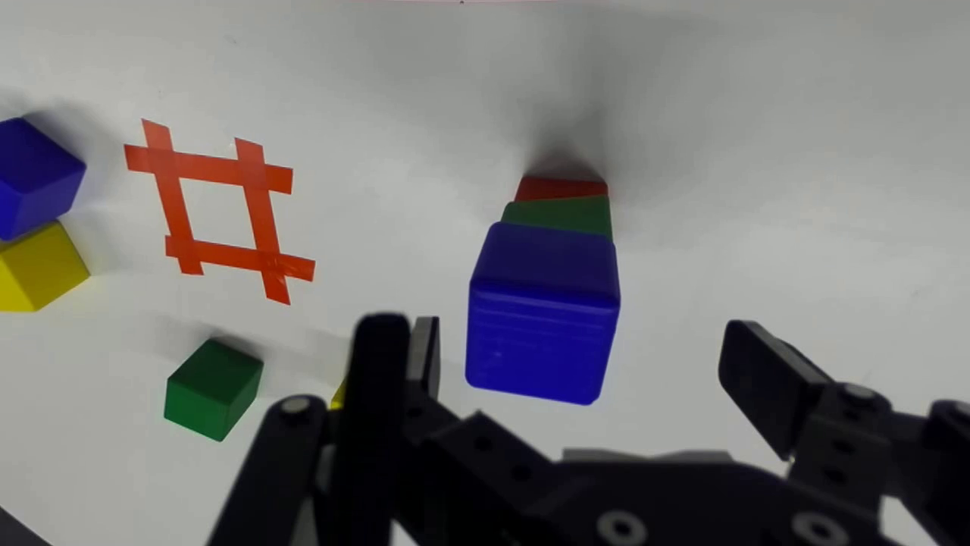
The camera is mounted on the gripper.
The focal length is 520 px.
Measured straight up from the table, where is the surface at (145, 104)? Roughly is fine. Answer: 0 millimetres
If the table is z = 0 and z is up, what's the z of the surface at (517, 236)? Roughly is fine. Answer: 116 millimetres
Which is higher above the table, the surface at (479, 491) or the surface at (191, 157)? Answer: the surface at (479, 491)
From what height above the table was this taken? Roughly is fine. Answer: 291 millimetres
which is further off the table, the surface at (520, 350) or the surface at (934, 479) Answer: the surface at (934, 479)
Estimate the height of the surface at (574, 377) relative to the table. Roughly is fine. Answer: 151 millimetres
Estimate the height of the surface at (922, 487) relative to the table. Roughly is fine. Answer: 206 millimetres
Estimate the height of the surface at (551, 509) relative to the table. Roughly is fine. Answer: 245 millimetres
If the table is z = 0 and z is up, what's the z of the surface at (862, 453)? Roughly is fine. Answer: 220 millimetres
